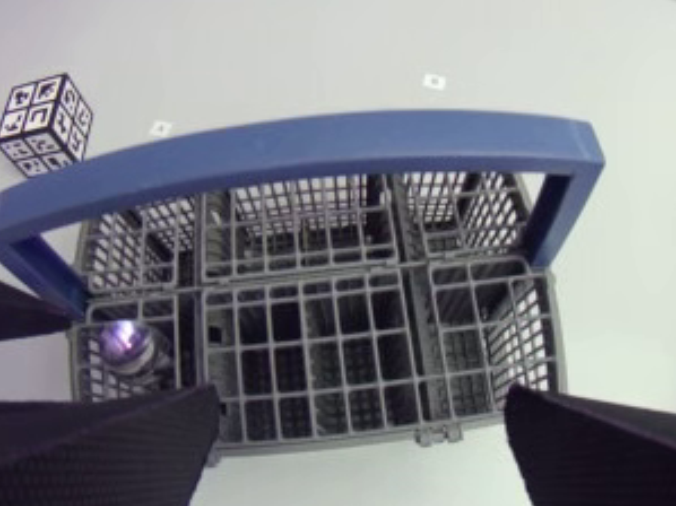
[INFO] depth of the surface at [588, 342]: 324mm
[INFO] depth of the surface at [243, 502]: 296mm
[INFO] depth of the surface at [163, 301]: 224mm
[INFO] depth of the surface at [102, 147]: 408mm
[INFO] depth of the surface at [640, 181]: 371mm
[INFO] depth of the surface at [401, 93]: 412mm
